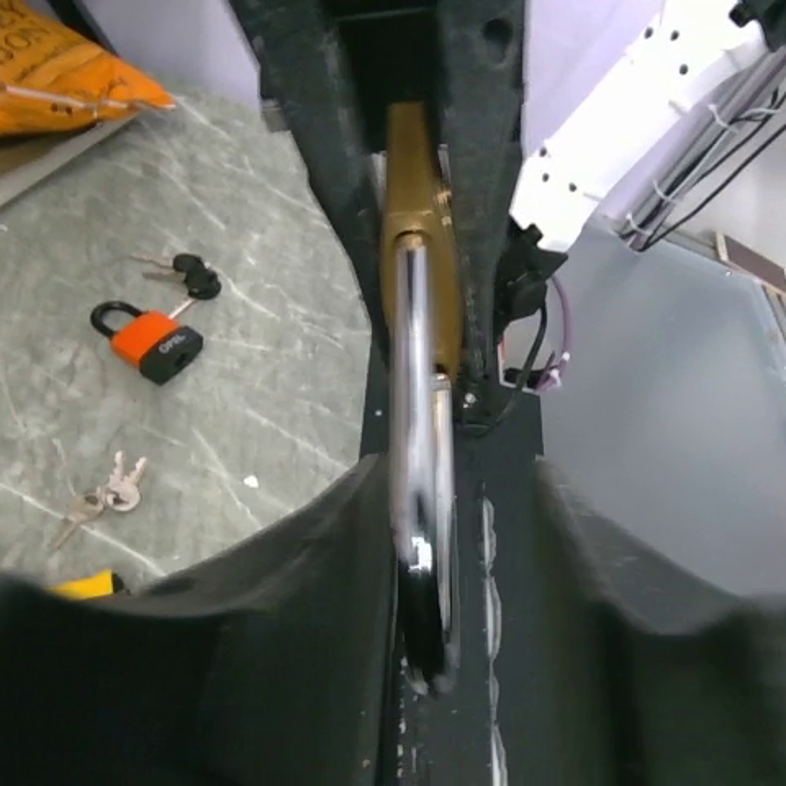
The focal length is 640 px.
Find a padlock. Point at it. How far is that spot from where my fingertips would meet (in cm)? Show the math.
Where the fingertips would meet: at (462, 473), depth ≈ 14.9 cm
Padlock: at (156, 344), depth ≈ 43.5 cm
Ahead = object depth - fingertip depth = 43.5 - 14.9 = 28.6 cm
Right of the fingertips ≈ -22.0 cm
Down from the fingertips ≈ -5.4 cm
Total distance = √(ahead² + right² + down²) = √(28.6² + (-22.0)² + (-5.4)²) = 36.5 cm
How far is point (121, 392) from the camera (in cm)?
43.1
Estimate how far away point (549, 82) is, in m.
0.71
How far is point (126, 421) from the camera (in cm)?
42.1
